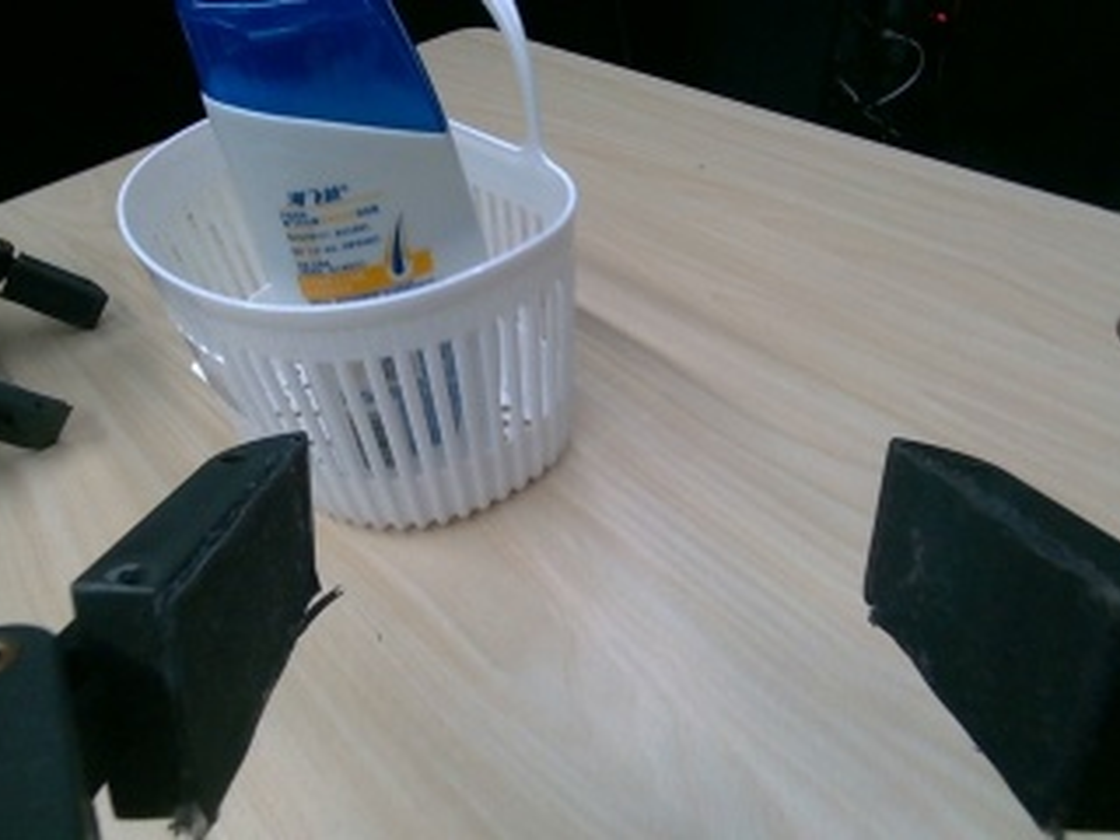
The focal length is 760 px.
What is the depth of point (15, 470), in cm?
30.6
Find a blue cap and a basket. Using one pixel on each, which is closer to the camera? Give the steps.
Blue cap: at (309, 61), depth ≈ 16.6 cm
Basket: at (418, 376), depth ≈ 21.4 cm
Compare the depths: 16.6 < 21.4
Answer: blue cap
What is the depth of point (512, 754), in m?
0.21
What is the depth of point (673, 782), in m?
0.20
